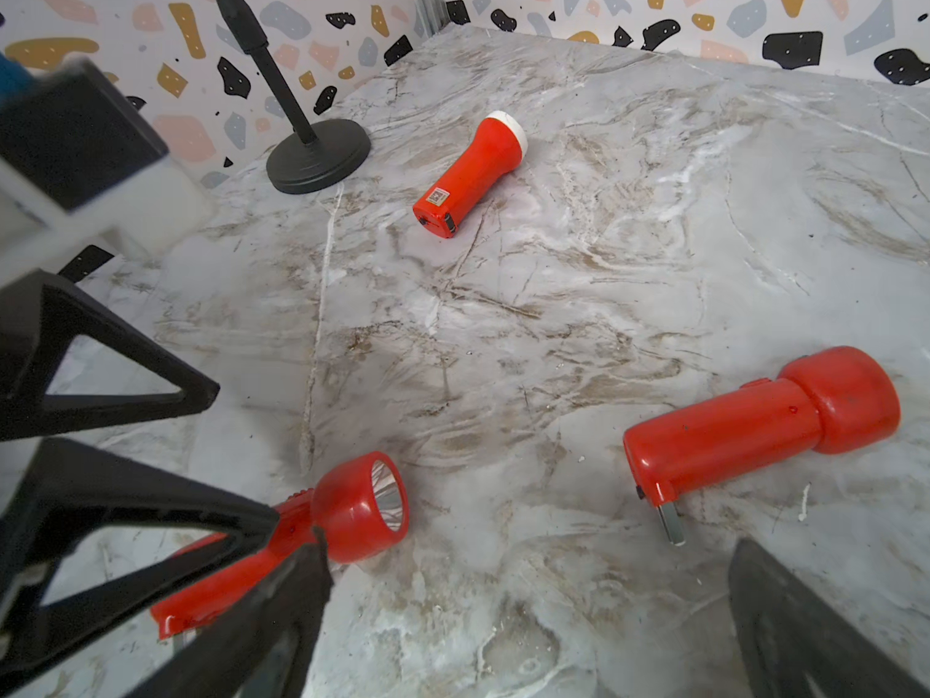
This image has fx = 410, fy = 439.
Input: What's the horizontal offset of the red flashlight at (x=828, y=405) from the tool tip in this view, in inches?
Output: right 5.4
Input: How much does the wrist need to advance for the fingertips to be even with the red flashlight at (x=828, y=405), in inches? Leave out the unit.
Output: 3.7
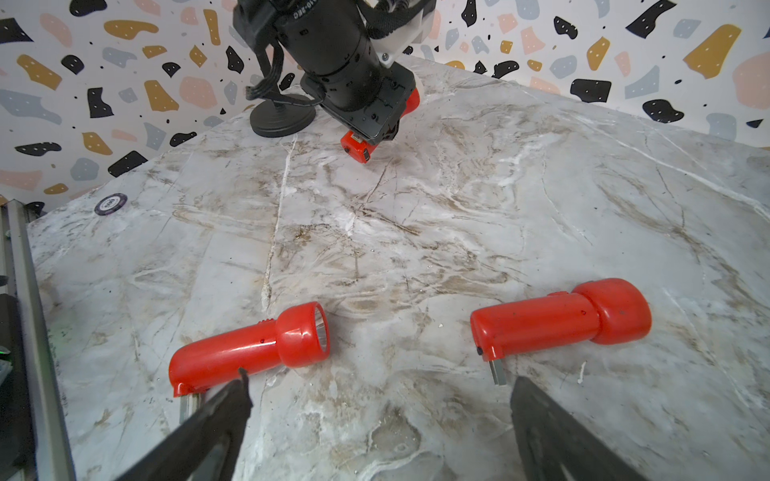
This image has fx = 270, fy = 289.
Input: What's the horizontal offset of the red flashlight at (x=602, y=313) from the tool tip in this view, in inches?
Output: right 6.4
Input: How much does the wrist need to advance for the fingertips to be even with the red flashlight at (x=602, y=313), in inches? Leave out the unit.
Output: 3.7
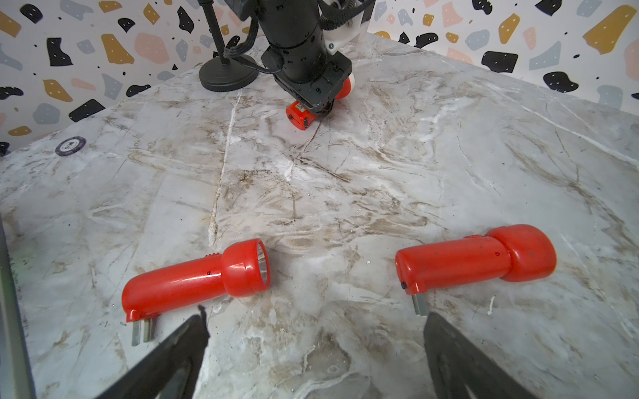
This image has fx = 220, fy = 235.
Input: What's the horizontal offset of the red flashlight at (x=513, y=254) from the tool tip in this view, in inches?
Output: right 6.5
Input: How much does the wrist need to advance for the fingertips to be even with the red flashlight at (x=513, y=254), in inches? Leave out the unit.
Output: 3.4
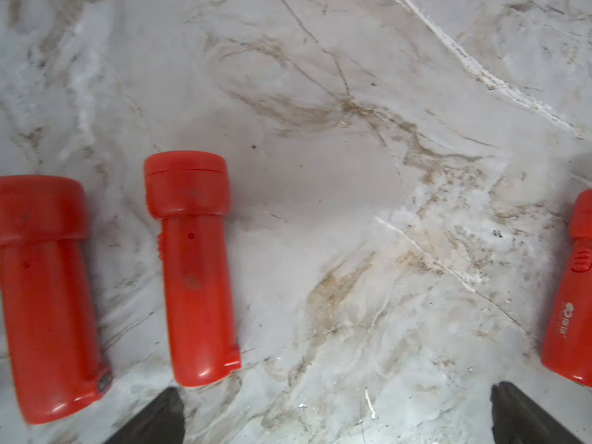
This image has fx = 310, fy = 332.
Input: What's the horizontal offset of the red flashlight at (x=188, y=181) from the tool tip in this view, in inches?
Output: left 3.2
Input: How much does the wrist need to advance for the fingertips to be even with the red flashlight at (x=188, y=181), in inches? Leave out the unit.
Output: 3.9
